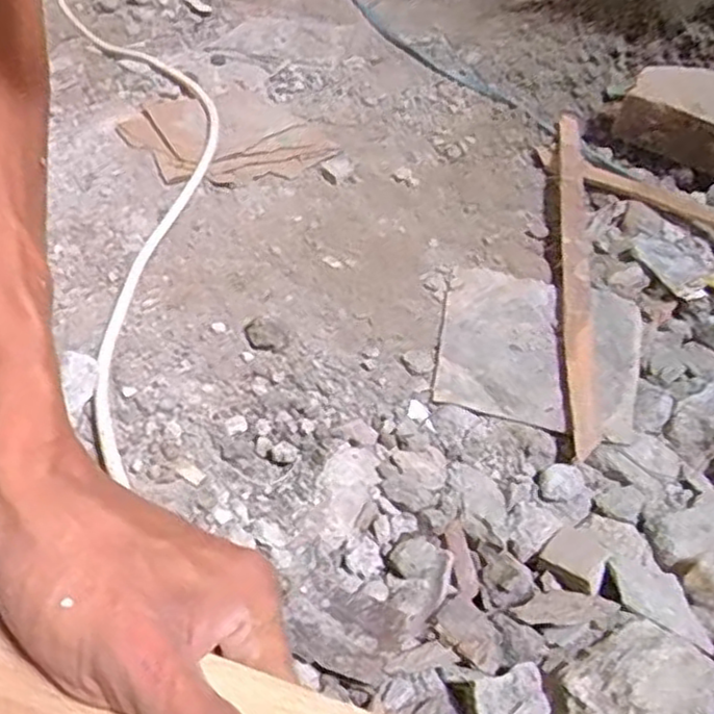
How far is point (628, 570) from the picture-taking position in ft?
1.345

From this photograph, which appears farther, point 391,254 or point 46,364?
point 391,254

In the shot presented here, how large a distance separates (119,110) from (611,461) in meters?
0.611

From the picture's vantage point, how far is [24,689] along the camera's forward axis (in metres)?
0.246

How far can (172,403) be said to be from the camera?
0.482 meters

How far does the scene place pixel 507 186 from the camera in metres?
0.733

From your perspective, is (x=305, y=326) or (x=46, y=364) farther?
(x=305, y=326)

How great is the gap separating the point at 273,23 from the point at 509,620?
86.9cm

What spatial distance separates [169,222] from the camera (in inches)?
25.08

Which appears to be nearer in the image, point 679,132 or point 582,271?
point 582,271

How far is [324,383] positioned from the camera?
1.679ft

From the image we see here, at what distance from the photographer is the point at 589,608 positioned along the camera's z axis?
1.292 ft

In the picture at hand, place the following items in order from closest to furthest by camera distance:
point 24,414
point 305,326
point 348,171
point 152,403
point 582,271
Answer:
point 24,414, point 152,403, point 305,326, point 582,271, point 348,171

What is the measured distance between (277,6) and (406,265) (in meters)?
0.613

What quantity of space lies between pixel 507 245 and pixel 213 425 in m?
0.324

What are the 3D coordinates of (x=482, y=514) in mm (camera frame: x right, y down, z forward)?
(73, 92, 431)

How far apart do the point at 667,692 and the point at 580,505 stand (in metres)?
0.130

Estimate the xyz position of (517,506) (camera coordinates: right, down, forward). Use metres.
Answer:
(0.097, 0.090, 0.447)

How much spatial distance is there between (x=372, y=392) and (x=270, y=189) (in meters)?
0.269

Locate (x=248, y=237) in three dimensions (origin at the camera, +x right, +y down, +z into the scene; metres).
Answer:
(-0.093, -0.102, 0.633)

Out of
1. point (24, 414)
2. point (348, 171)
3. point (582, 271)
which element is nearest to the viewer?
point (24, 414)

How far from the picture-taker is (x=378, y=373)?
526mm

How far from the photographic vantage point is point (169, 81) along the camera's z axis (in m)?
0.845
